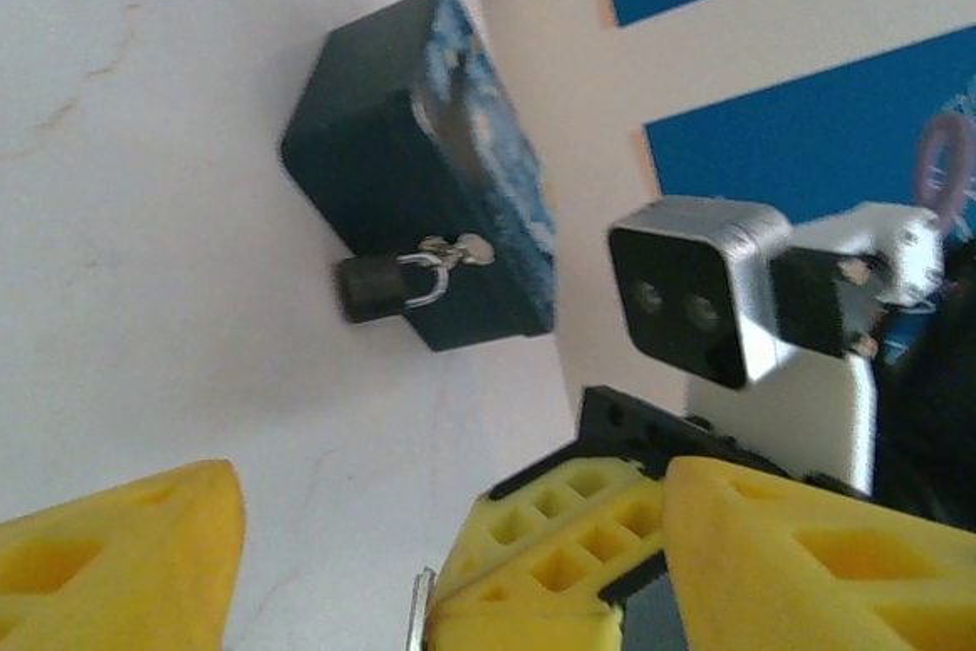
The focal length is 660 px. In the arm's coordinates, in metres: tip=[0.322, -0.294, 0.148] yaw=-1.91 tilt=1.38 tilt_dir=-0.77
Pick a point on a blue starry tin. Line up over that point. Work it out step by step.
Blue starry tin: pixel (425, 165)
Going straight down, the gripper lands: left of the picture
Gap right in the picture ≈ 0.097 m
Gap up in the picture ≈ 0.175 m
Picture right, in the arm's axes = (cos(yaw), sin(yaw)) = (cos(-1.91), sin(-1.91)) = (-0.333, -0.943)
Picture up, in the arm's axes = (-sin(yaw), cos(yaw)) = (0.943, -0.333)
Move = gap right × picture right + gap up × picture up = 0.097 × (-0.333, -0.943) + 0.175 × (0.943, -0.333) = (0.133, -0.150) m
Target = tip + move = (0.322, -0.294) + (0.133, -0.150) = (0.455, -0.444) m
Distance to move = √(0.133² + (-0.150)²) = 0.200 m
Lined up before the move (within 0.02 m)? 0.200 ≥ 0.02, so no
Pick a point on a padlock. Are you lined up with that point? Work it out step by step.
Padlock: pixel (388, 287)
Going straight down, the gripper lands: left of the picture
Gap right in the picture ≈ 0.139 m
Gap up in the picture ≈ 0.149 m
Picture right, in the arm's axes = (cos(yaw), sin(yaw)) = (cos(-1.91), sin(-1.91)) = (-0.333, -0.943)
Picture up, in the arm's axes = (-sin(yaw), cos(yaw)) = (0.943, -0.333)
Move = gap right × picture right + gap up × picture up = 0.139 × (-0.333, -0.943) + 0.149 × (0.943, -0.333) = (0.094, -0.181) m
Target = tip + move = (0.322, -0.294) + (0.094, -0.181) = (0.416, -0.475) m
Distance to move = √(0.094² + (-0.181)²) = 0.204 m
Lined up (within 0.02 m)? 0.204 ≥ 0.02, so no
